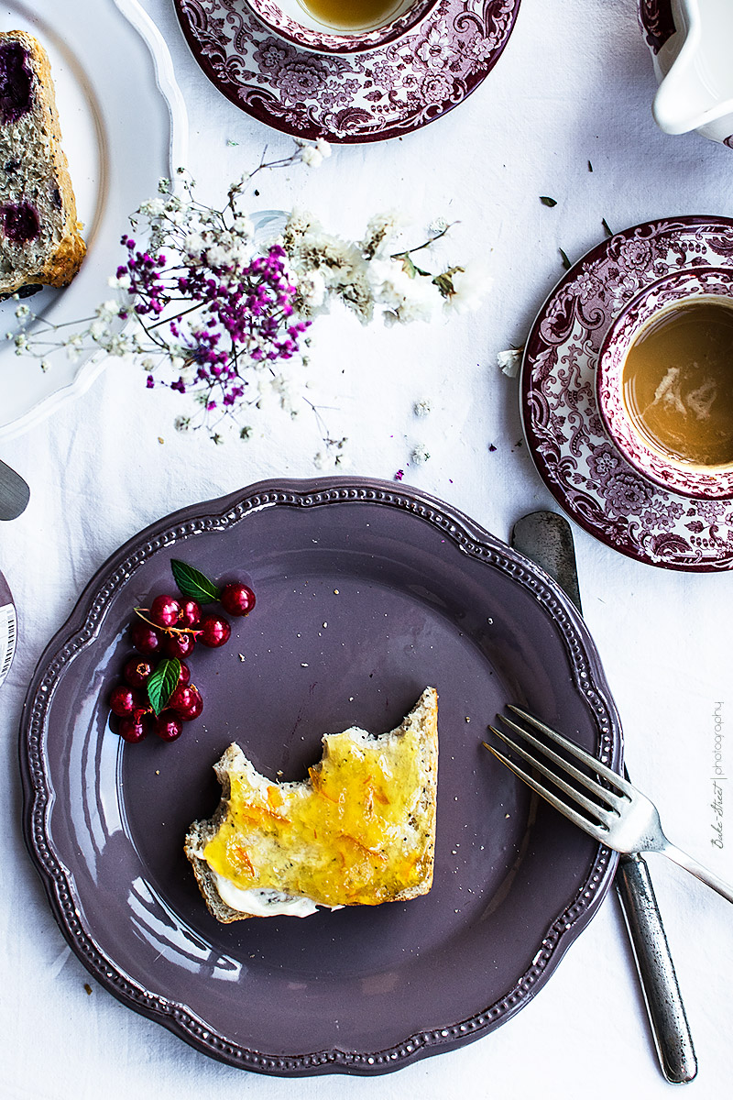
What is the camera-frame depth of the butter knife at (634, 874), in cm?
75.9
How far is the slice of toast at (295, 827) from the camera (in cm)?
73.2
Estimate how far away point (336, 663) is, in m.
0.747
